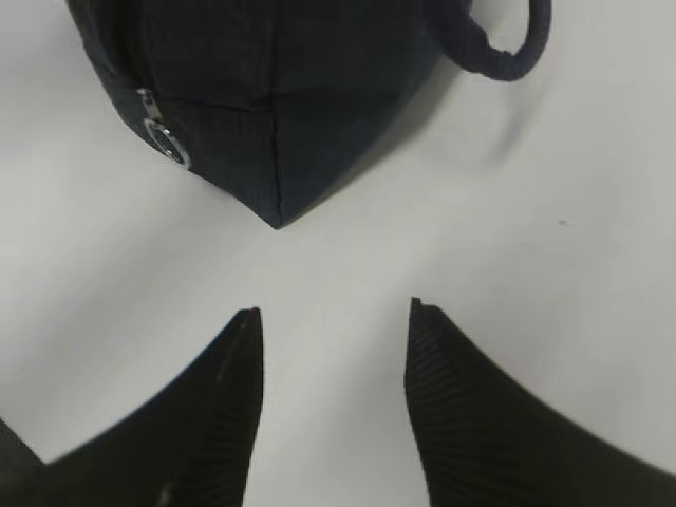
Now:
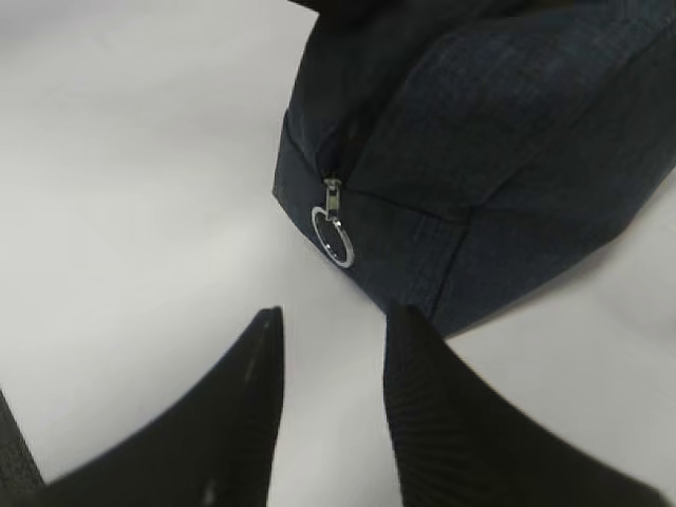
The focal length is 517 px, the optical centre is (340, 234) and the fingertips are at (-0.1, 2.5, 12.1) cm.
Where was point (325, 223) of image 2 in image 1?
[157, 132]
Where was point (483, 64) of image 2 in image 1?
out of view
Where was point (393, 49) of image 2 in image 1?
out of view
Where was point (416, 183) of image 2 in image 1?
[211, 84]
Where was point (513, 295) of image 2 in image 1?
[344, 164]
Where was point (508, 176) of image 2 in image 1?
[269, 61]
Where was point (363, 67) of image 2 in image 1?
out of view
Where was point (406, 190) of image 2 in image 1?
[206, 92]
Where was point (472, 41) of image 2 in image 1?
out of view
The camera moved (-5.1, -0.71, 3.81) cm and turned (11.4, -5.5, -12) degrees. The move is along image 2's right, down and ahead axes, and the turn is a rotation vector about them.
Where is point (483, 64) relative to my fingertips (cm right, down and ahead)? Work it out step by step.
Match in image 1: out of view, so can't triangulate
Depth ≈ 15.0 cm
Right of the camera = (x − centre x) × depth / focal length = (483 − 340) × 15.0 / 517 = 4.1 cm
Down from the camera = (y − centre y) × depth / focal length = (64 − 234) × 15.0 / 517 = -4.9 cm
Offset = (right, down, depth) − fingertips = (4.1, -4.9, 15.0) − (-0.1, 2.5, 12.1) = (4.2, -7.4, 2.9) cm
Between the fingers? no
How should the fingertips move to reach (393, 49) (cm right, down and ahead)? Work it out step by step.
Match in image 1: out of view, so can't triangulate
Depth ≈ 16.3 cm
Right of the camera = (x − centre x) × depth / focal length = (393 − 340) × 16.3 / 517 = 1.7 cm
Down from the camera = (y − centre y) × depth / focal length = (49 − 234) × 16.3 / 517 = -5.8 cm
Offset = (right, down, depth) − fingertips = (1.7, -5.8, 16.3) − (-0.1, 2.5, 12.1) = (1.8, -8.3, 4.2) cm
Between the fingers? no
